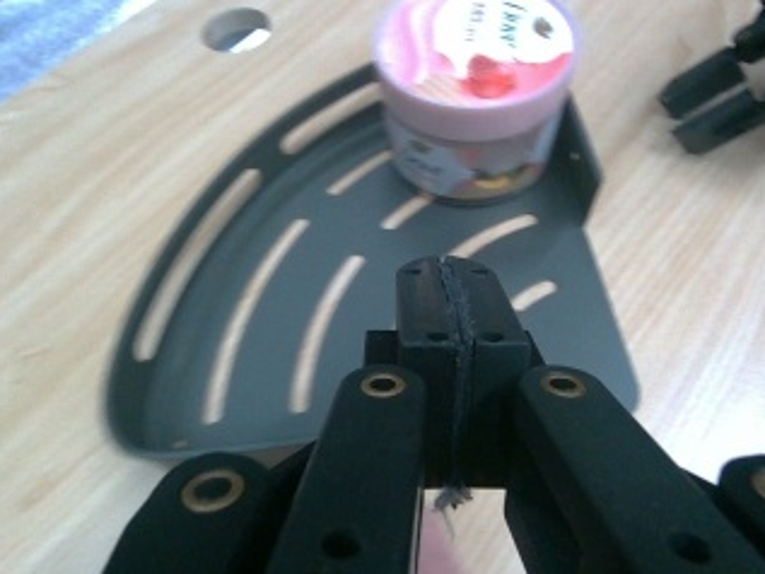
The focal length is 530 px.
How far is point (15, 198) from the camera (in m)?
0.317
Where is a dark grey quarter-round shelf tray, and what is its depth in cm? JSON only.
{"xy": [266, 293], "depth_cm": 27.0}
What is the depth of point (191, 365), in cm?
25.5
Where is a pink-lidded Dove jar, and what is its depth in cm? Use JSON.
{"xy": [474, 51], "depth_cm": 24.1}
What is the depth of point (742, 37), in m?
0.278
